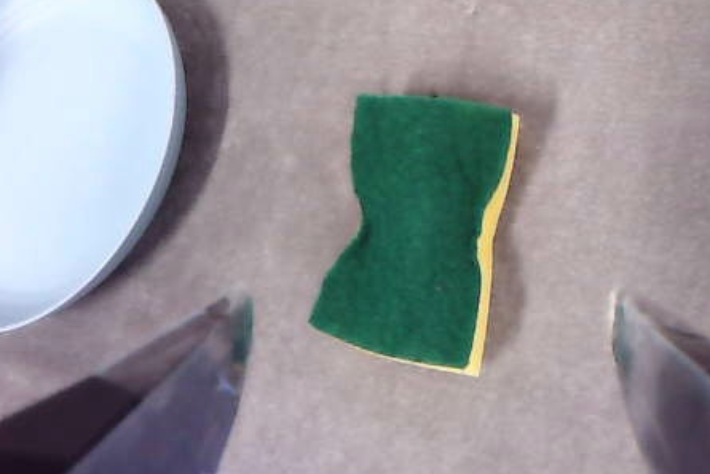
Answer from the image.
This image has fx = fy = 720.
<question>Per the end effector's camera, does it need to go up or down to point at the sponge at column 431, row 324?</question>
<answer>down</answer>
<question>If the end effector travels 7 cm straight along where it's pointed, does it stop short of the sponge? (Y/N)</question>
<answer>Y</answer>
